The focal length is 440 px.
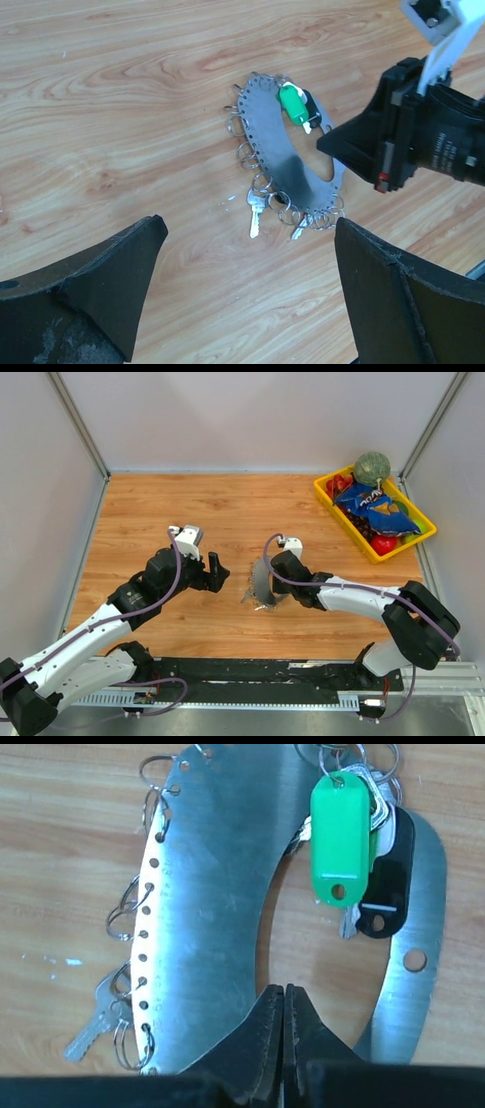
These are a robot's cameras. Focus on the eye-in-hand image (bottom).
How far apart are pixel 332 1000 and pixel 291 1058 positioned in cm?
9.4

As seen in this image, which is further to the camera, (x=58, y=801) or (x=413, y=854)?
(x=58, y=801)

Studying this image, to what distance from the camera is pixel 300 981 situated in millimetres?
177

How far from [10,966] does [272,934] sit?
0.423ft

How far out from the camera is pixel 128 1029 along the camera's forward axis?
0.202m

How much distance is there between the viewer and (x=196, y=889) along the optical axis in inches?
6.97

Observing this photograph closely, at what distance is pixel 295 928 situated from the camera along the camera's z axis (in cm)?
17.7

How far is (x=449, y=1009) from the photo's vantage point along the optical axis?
161 mm

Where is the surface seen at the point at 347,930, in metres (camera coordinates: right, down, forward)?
(0.041, 0.002, 0.168)

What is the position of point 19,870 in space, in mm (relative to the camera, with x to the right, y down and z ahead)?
(-102, -25, 214)

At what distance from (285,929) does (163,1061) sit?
7.6 centimetres

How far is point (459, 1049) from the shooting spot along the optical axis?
6.32 inches

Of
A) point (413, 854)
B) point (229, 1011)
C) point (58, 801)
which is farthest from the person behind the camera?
point (58, 801)

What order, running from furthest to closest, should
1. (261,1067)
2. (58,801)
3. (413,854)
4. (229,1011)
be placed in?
(58,801), (229,1011), (413,854), (261,1067)

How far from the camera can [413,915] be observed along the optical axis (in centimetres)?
15.9

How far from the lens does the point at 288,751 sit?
16.2cm

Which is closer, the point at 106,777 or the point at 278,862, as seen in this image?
the point at 278,862

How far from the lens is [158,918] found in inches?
7.10

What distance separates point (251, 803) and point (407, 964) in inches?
3.37

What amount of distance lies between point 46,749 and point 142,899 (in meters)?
0.085

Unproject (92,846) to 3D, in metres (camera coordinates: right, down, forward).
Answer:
(-0.065, -0.035, 0.202)

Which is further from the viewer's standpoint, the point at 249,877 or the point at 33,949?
the point at 33,949

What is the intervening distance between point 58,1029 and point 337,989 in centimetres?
13.2
